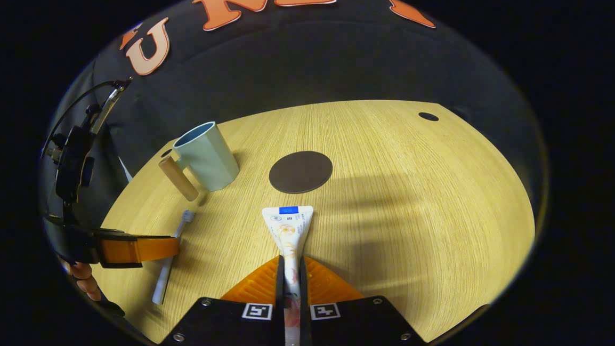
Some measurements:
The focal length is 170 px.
What's the actual width across the dark round coaster at (300, 171)? Roughly is fine.
9 centimeters
Can you tell me whether the toothpaste at (289, 219) or the dark round coaster at (300, 171) is closer to the camera?
the toothpaste
